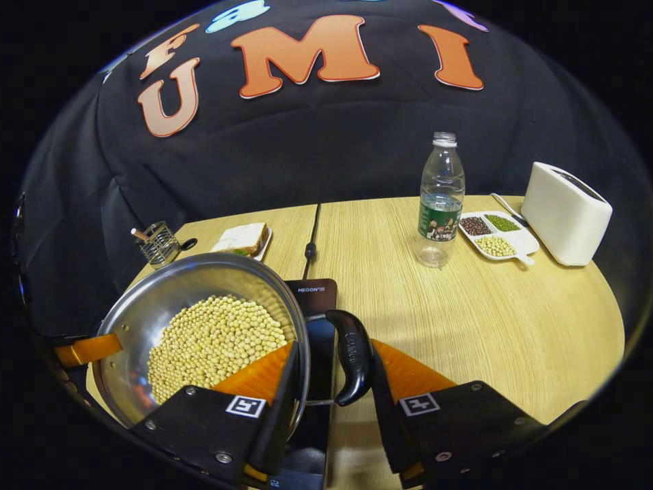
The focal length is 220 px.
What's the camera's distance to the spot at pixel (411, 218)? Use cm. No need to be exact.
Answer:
approx. 45 cm
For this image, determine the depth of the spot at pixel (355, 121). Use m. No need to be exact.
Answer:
approx. 0.48 m
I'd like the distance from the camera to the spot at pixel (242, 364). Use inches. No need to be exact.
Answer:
approx. 6 in
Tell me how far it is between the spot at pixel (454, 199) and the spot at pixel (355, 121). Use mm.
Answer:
approx. 387 mm
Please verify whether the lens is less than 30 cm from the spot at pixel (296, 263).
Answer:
nope
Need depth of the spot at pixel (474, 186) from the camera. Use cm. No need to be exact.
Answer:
approx. 55 cm
